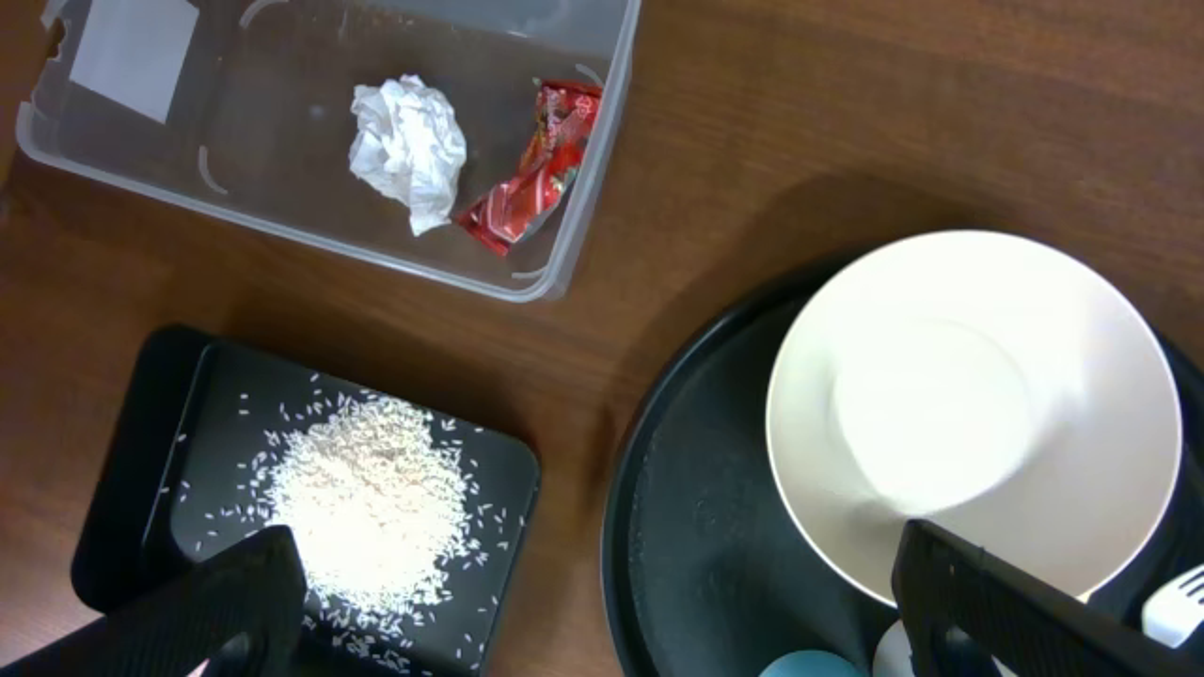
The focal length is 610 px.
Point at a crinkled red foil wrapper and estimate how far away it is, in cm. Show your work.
Location: (499, 219)
Opposite edges: (485, 243), (587, 85)
Apparent size = √((587 - 485)² + (243 - 85)²) = 188 px
True size ≈ 11.4 cm
Depth = focal length · true size / apparent size = 610 · 11.4 / 188 = 37.0 cm
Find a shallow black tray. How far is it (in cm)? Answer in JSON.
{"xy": [728, 598], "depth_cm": 37.0}
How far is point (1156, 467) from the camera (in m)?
0.305
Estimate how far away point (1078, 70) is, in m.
0.368
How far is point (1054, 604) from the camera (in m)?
0.066
